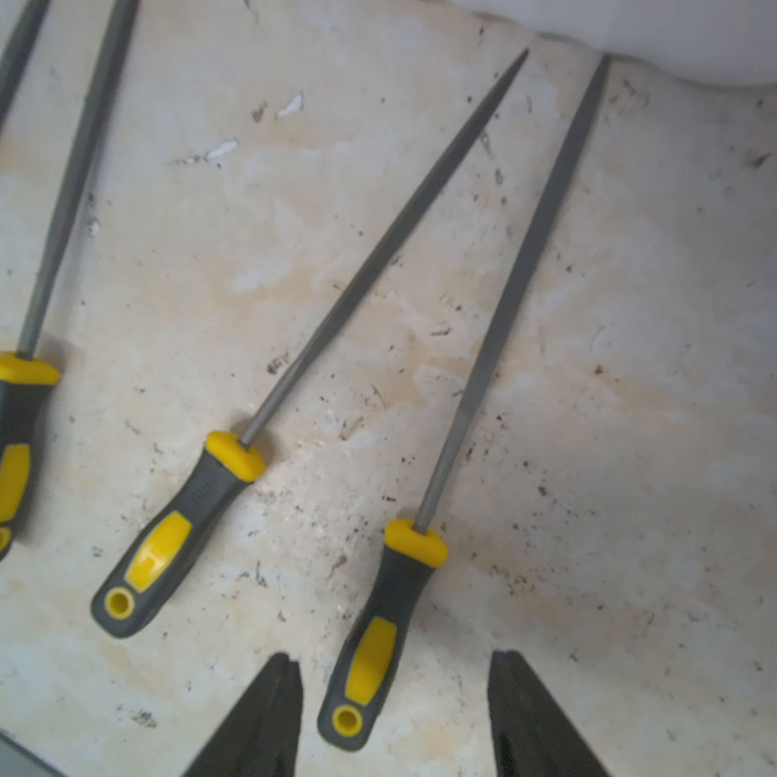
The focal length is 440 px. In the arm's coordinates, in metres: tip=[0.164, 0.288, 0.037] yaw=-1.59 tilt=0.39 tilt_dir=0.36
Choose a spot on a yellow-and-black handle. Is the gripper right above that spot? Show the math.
Yellow-and-black handle: pixel (144, 578)
Spot straight below the gripper: (409, 617)
Gap right in the picture ≈ -0.069 m
Gap up in the picture ≈ 0.007 m
Picture right, in the arm's axes = (cos(yaw), sin(yaw)) = (cos(-1.59), sin(-1.59)) = (-0.019, -1.000)
Picture up, in the arm's axes = (-sin(yaw), cos(yaw)) = (1.000, -0.019)
Move = gap right * picture right + gap up * picture up = -0.069 * (-0.019, -1.000) + 0.007 * (1.000, -0.019) = (0.008, 0.069) m
Goal = tip + move = (0.164, 0.288) + (0.008, 0.069) = (0.172, 0.357) m
Length of the move = sqrt(0.008^2 + 0.069^2) = 0.069 m
Lined up (within 0.02 m)? 0.069 >= 0.02, so no
